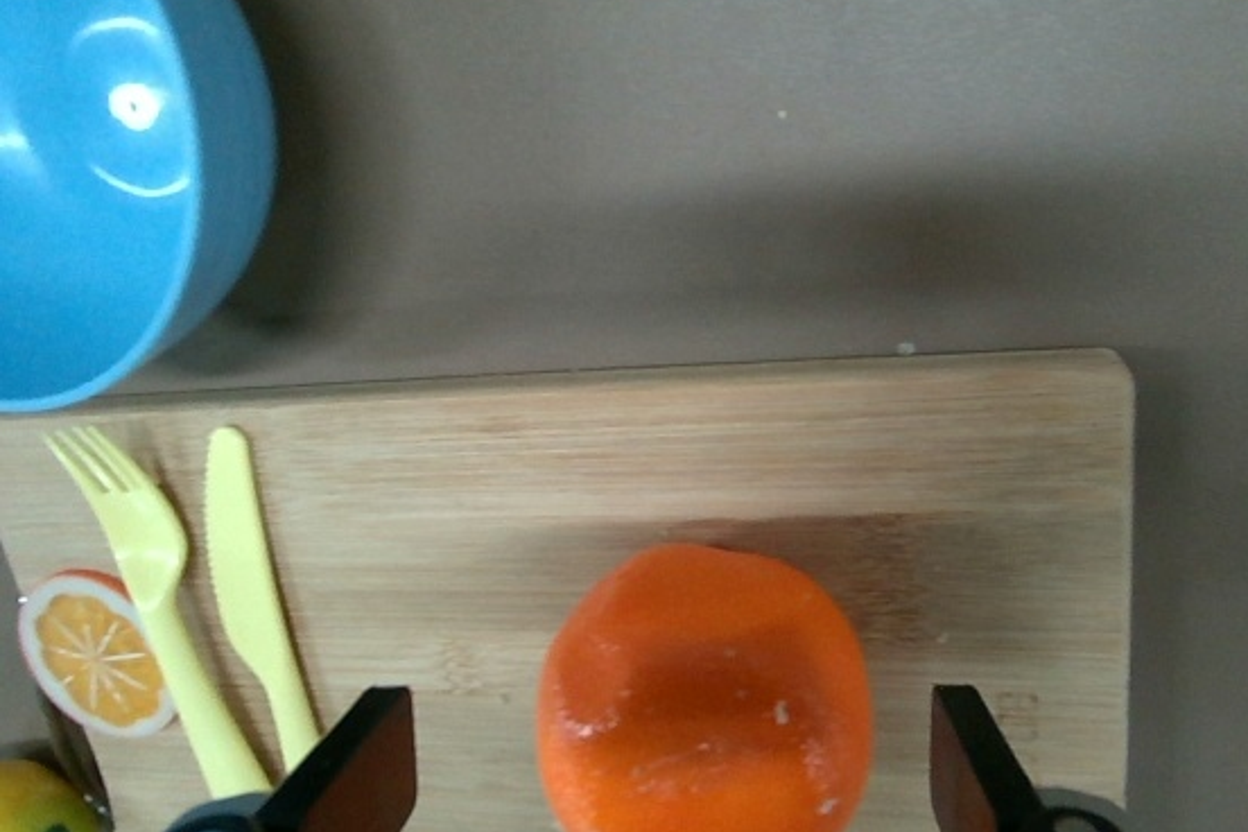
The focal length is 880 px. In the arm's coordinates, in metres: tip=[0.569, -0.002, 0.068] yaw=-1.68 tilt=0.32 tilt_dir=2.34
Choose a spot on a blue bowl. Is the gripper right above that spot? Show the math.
Blue bowl: at (139, 127)
Going straight down, the gripper lands at: (680, 693)
Error right in the image: about -0.155 m
Error up in the image: about 0.102 m
Image right, in the arm's axes = (cos(yaw), sin(yaw)) = (cos(-1.68), sin(-1.68)) = (-0.109, -0.994)
Image up, in the arm's axes = (-sin(yaw), cos(yaw)) = (0.994, -0.109)
Move = error right * image right + error up * image up = -0.155 * (-0.109, -0.994) + 0.102 * (0.994, -0.109) = (0.118, 0.143) m
Target = tip + move = (0.569, -0.002) + (0.118, 0.143) = (0.687, 0.141) m
Length of the move = sqrt(0.118^2 + 0.143^2) = 0.185 m
Lined up (within 0.02 m)? 0.185 >= 0.02, so no
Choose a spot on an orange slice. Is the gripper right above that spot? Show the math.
Orange slice: at (82, 640)
Going straight down, the gripper lands at: (680, 693)
Error right in the image: about -0.208 m
Error up in the image: about -0.051 m (as if seen from straight overhead; perspective puts the point's pixel above the landing spot)
Image right, in the arm's axes = (cos(yaw), sin(yaw)) = (cos(-1.68), sin(-1.68)) = (-0.109, -0.994)
Image up, in the arm's axes = (-sin(yaw), cos(yaw)) = (0.994, -0.109)
Move = error right * image right + error up * image up = -0.208 * (-0.109, -0.994) + (-0.051) * (0.994, -0.109) = (-0.028, 0.212) m
Target = tip + move = (0.569, -0.002) + (-0.028, 0.212) = (0.541, 0.210) m
Length of the move = sqrt((-0.028)^2 + 0.212^2) = 0.214 m
Lined up (within 0.02 m)? 0.214 >= 0.02, so no
